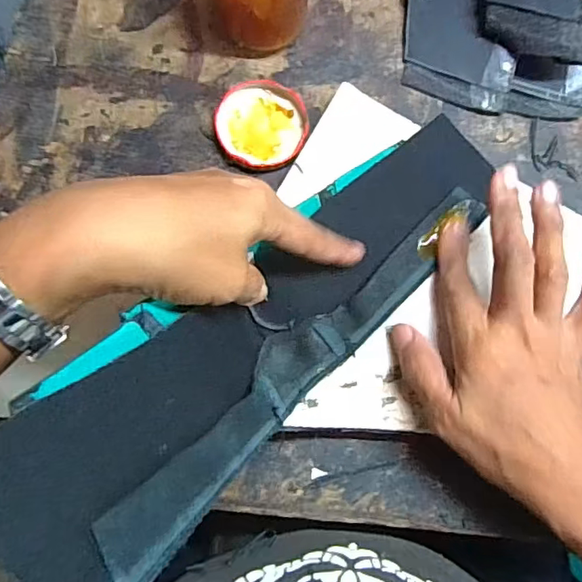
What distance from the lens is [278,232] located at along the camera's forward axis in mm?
254

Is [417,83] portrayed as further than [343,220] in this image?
Yes

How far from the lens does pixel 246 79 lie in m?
0.36

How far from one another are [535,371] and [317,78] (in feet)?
0.78

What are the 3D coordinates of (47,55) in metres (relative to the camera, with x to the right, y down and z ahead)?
(-0.161, -0.156, 0.365)

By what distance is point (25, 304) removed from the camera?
187 millimetres

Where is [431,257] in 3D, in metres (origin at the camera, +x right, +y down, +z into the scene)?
(0.084, -0.020, 0.316)

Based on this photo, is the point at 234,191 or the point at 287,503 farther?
the point at 287,503

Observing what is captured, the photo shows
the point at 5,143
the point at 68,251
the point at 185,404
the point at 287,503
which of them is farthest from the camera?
the point at 5,143

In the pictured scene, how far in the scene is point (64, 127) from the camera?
356mm

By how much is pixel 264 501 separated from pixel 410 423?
9.8 cm

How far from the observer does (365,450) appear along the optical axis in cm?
31.9

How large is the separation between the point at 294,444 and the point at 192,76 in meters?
0.25

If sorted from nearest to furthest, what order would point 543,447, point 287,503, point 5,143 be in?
point 543,447 < point 287,503 < point 5,143

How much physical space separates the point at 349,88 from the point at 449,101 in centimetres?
7.5

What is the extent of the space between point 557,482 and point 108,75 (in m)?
0.36

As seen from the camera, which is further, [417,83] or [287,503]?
[417,83]

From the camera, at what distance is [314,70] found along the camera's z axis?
37.1cm

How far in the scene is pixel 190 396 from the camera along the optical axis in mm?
223

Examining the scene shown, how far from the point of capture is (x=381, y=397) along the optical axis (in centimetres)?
30.6

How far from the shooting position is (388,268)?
0.31 metres

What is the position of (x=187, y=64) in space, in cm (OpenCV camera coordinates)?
(-7.0, -15.3, 36.8)

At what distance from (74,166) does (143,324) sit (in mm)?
177
